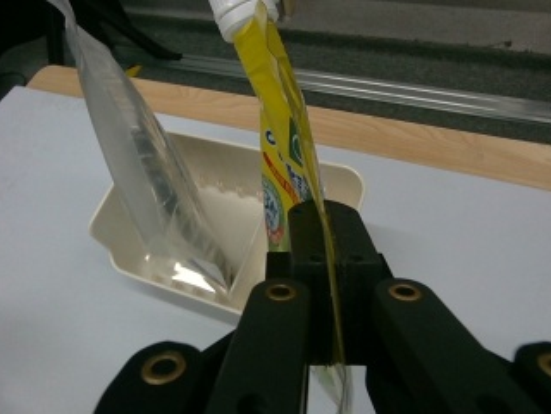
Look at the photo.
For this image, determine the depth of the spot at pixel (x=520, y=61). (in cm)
118.2 cm
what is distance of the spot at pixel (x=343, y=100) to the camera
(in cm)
125.2 cm
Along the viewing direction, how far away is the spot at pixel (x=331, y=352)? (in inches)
3.1 in
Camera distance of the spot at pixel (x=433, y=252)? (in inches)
14.4 in
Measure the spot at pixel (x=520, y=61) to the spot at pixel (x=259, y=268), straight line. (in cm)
126.3 cm
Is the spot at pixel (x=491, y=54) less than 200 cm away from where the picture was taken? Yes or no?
yes
